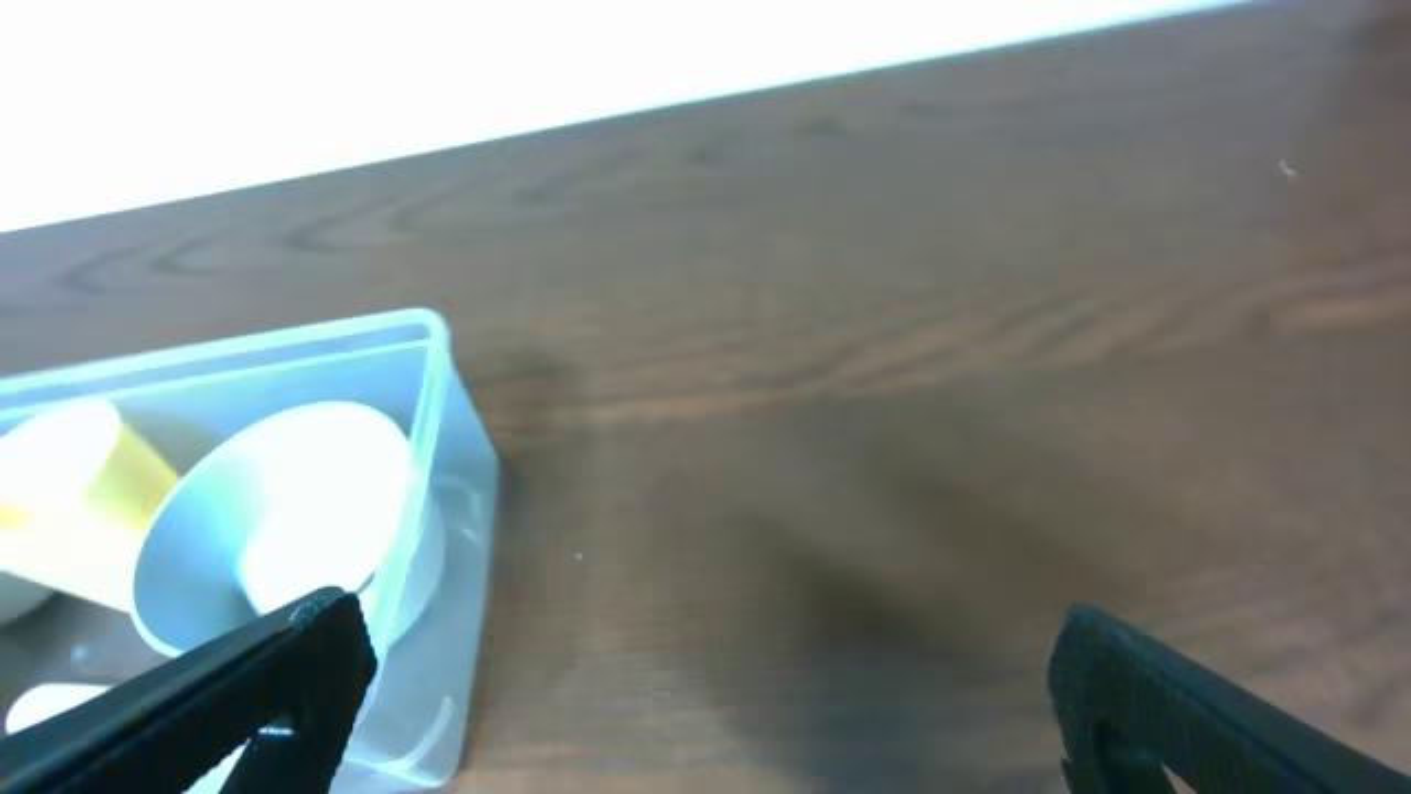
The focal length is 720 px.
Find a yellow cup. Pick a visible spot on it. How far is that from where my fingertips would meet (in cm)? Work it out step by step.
Where the fingertips would meet: pixel (697, 656), depth ≈ 9.5 cm
Yellow cup: pixel (84, 477), depth ≈ 31.6 cm
Ahead = object depth − fingertip depth = 31.6 − 9.5 = 22.1 cm
Right of the fingertips ≈ -27.4 cm
Down from the fingertips ≈ 0.2 cm
Total distance = √(ahead² + right² + down²) = √(22.1² + (-27.4)² + 0.2²) = 35.2 cm
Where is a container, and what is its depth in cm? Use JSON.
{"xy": [188, 393], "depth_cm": 32.5}
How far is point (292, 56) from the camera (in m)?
0.536
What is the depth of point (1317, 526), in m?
0.288
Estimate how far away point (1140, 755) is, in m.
0.077
